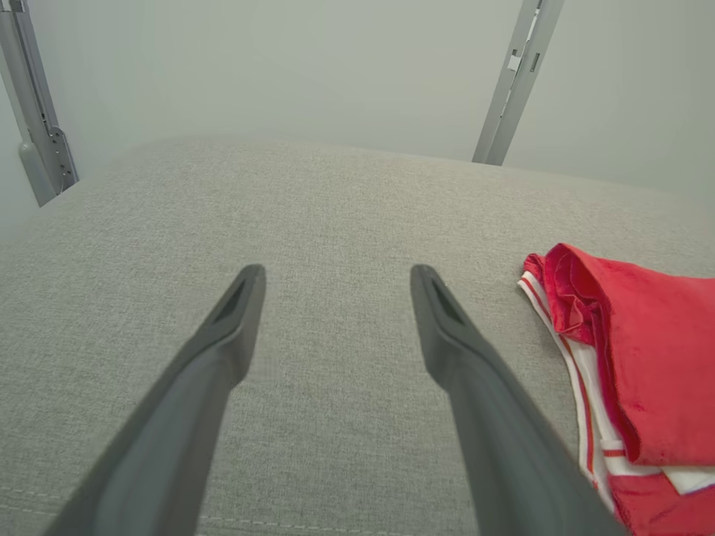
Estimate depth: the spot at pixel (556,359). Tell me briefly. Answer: Relative to the camera, the spot at pixel (556,359) sits at a depth of 0.249 m.
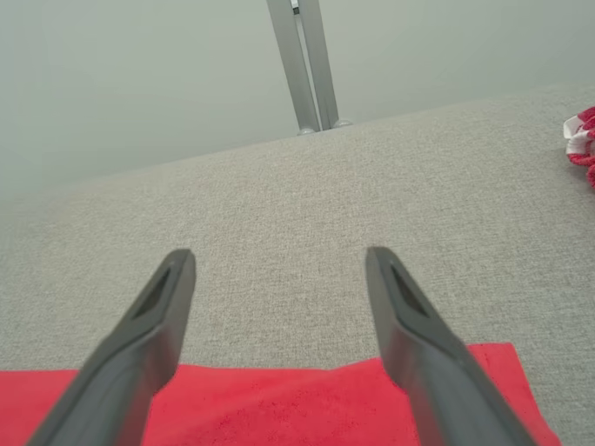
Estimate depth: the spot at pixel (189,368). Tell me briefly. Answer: Relative to the camera, the spot at pixel (189,368) sits at a depth of 0.238 m.
